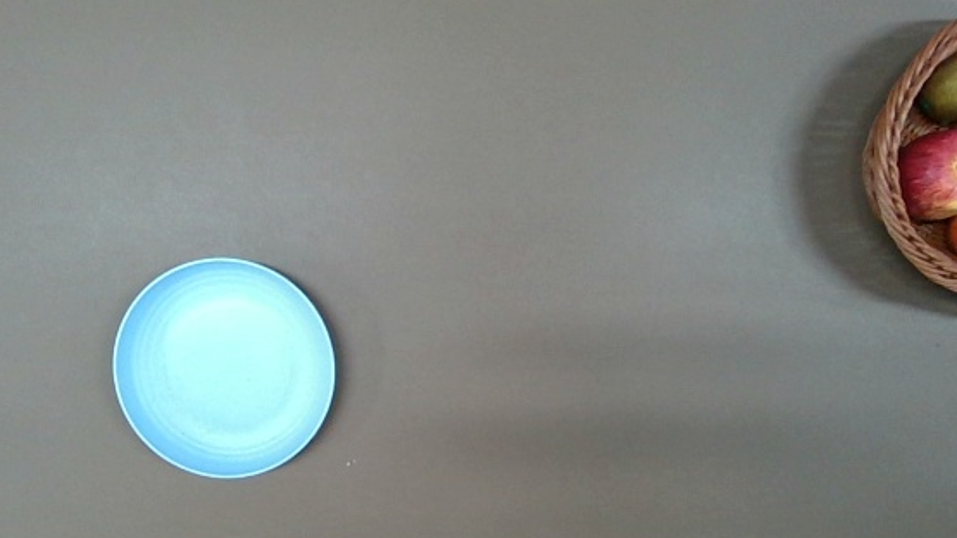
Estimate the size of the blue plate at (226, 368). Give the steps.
Actual size ≈ 20.0 cm
Edges: (189, 262), (259, 473)
Size in pixels = √((259 - 189)² + (473 - 262)²) = 222 px
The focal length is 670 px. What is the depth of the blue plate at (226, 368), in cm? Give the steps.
Distance from the camera = focal length × actual size / size in pixels = 670 × 20.0 / 222 = 60.4 cm
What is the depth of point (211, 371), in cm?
61.5
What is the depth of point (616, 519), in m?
0.638
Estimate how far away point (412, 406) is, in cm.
62.5
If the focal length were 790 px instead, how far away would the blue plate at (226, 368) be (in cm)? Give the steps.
Distance from the camera = focal length × actual size / size in pixels = 790 × 20.0 / 222 = 71.2 cm
